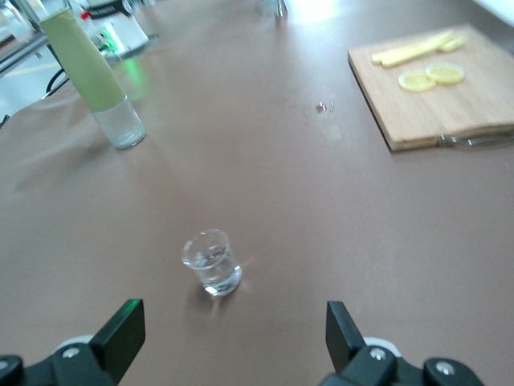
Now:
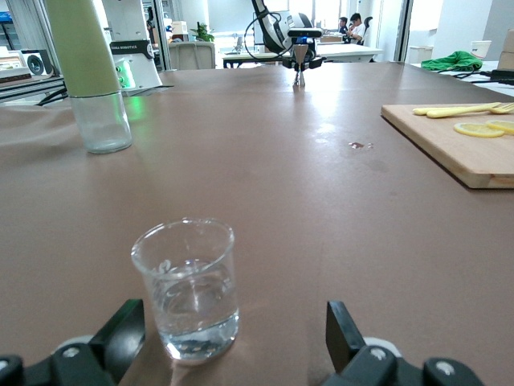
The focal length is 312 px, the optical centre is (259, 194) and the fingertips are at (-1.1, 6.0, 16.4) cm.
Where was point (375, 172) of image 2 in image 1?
[332, 139]
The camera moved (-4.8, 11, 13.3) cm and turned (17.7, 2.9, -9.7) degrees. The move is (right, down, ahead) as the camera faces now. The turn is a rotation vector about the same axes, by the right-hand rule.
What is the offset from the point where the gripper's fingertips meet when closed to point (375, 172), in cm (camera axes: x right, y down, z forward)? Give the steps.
Match in image 1: (332, 139)
Lens distortion: small
With the camera's turn undone = (332, 139) rotated by (-17.7, -2.9, 9.7) degrees = (315, 247)
Parallax in y = 247 − 172 = 75 px
Pixels from centre = 247 − 194 = 53 px
Depth = (focal length × move down − pixels from centre × move ahead) / parallax = (312 × 11 − 53 × 13.3) / 75 = (3432 − 704.9) / 75 = 2727.1 / 75 = 36.4 cm
Right of the camera = (x − centre x) × depth / focal length = (375 − 259) × 36.4 / 312 = 13.5 cm
Down from the camera = (y − centre y) × depth / focal length = (172 − 194) × 36.4 / 312 = -2.6 cm
Offset = (right, down, depth) − fingertips = (13.5, -2.6, 36.4) − (-1.1, 6.0, 16.4) = (14.6, -8.6, 20.0) cm
Between the fingers? no
